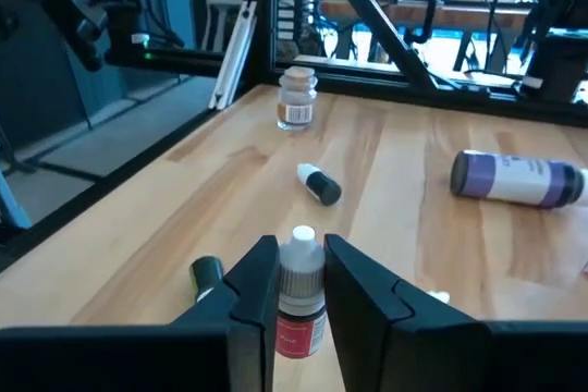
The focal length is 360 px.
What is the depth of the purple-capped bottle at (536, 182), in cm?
26.6
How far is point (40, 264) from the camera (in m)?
0.215
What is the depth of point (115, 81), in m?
2.561
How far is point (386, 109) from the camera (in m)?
0.438
